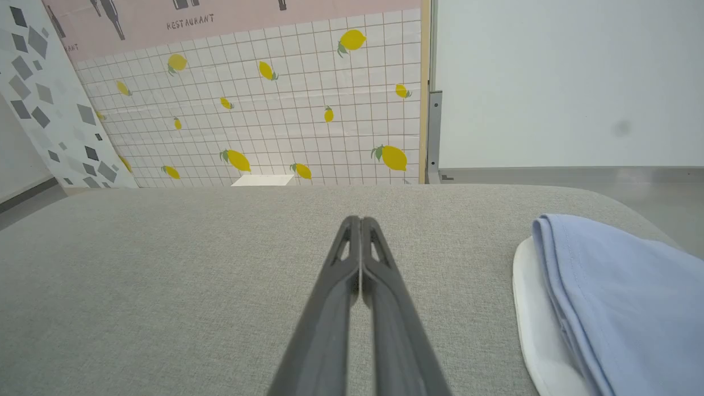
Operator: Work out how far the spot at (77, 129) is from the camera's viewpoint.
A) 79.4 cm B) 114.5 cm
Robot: B)
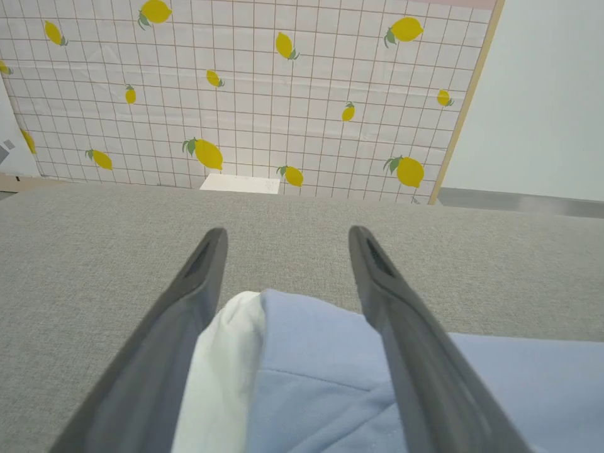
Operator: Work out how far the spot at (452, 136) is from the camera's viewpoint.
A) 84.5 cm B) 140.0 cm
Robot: A)
